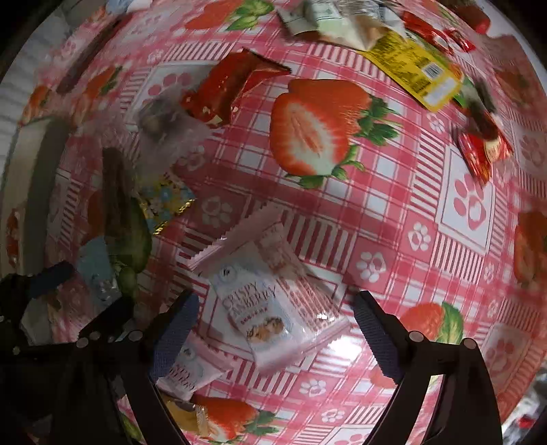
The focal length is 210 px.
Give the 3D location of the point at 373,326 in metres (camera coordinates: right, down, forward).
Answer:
(0.043, 0.041, 0.080)

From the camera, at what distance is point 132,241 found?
0.354ft

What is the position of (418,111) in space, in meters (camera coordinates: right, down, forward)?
(0.096, -0.082, 0.100)

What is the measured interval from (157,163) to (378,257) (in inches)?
5.39

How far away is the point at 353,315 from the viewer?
104 millimetres

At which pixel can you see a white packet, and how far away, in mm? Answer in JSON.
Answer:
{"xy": [270, 308], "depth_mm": 105}

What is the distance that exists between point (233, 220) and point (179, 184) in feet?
0.124

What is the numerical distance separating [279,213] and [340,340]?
7.8 centimetres

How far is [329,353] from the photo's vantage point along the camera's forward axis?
104mm

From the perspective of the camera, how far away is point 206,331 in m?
0.107

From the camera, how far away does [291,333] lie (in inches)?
4.13

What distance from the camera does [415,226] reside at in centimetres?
10.2

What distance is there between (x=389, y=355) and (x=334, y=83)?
0.144 m

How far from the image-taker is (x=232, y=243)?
0.106 meters

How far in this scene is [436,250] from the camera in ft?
0.332
